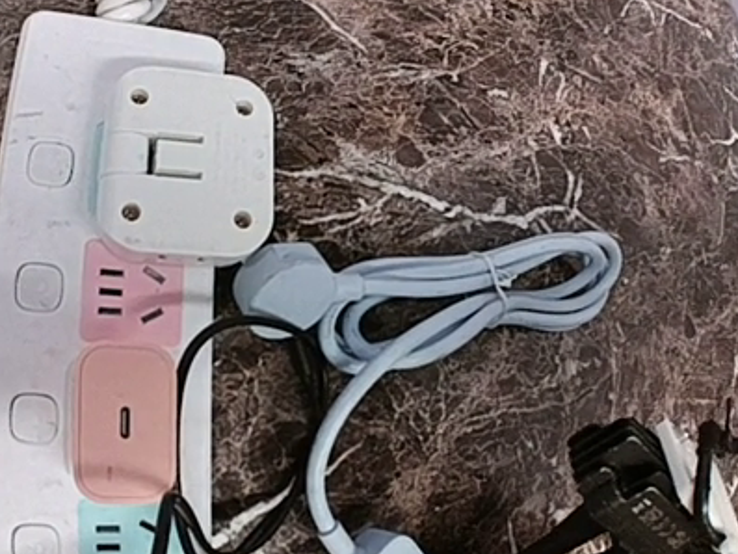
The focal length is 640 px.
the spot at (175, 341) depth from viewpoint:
20.3 cm.
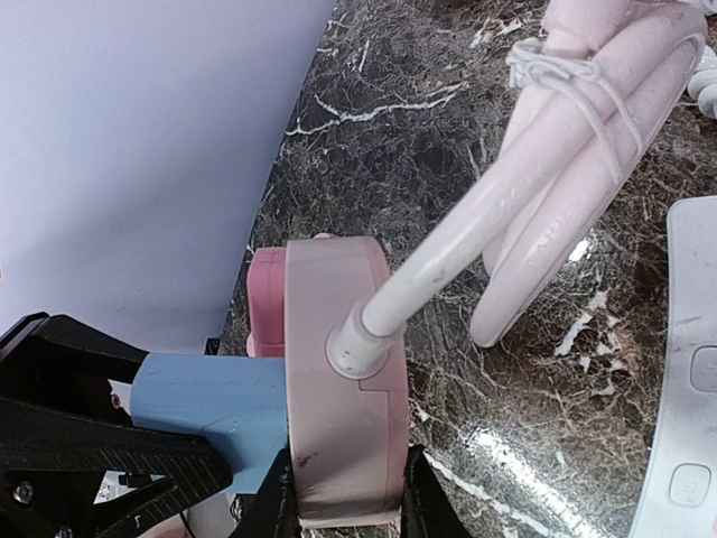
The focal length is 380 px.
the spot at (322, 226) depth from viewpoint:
36.0 cm.
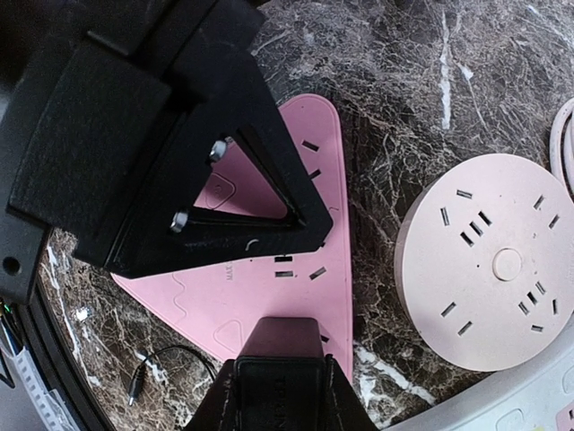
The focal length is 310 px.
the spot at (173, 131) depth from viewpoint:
6.3 cm.
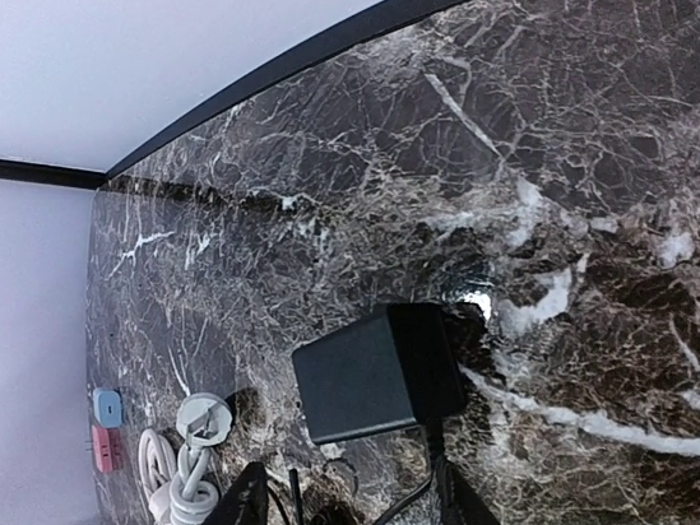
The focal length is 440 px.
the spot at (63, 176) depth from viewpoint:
63.8 cm.
